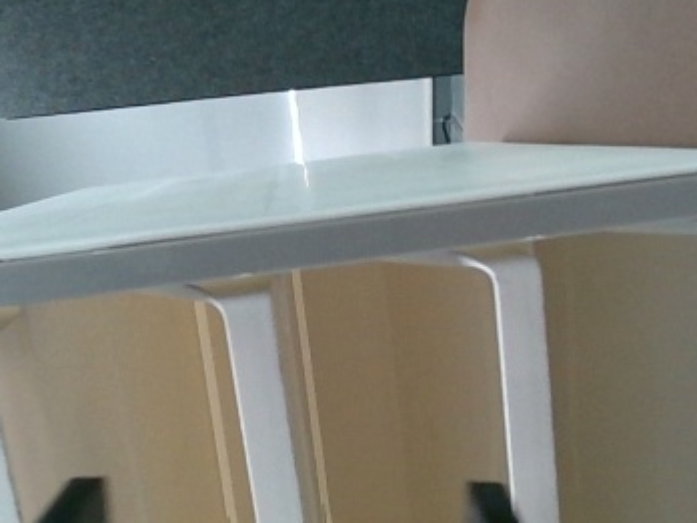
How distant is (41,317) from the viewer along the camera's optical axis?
201 mm

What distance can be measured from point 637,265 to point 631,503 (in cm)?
7.6

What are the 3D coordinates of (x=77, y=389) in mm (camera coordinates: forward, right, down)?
(222, -78, 37)

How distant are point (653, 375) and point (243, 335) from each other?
128 mm

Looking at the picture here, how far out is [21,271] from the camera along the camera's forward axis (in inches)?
6.99

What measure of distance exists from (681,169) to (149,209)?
0.169 meters

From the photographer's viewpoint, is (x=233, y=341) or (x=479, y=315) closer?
(x=233, y=341)

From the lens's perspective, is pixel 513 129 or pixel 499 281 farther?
pixel 513 129

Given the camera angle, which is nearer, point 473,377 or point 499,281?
point 499,281

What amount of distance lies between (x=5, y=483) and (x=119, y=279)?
55 millimetres

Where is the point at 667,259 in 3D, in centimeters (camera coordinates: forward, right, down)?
(22.5, 9.2, -0.1)

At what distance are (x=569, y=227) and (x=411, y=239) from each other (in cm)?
3.8

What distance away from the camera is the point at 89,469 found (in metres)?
0.228

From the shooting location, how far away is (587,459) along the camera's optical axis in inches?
9.11

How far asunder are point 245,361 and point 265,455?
0.081 ft

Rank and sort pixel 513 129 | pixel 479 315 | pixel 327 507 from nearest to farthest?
pixel 479 315 → pixel 327 507 → pixel 513 129

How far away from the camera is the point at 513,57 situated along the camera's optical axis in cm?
48.6

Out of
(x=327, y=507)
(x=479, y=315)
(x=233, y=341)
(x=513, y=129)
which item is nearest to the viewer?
(x=233, y=341)

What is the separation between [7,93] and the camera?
104.54 inches

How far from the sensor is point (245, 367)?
7.42 inches

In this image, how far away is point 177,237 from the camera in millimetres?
180

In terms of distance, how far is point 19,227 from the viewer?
0.248 metres

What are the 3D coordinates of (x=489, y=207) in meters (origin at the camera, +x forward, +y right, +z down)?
(0.182, 0.033, -0.013)
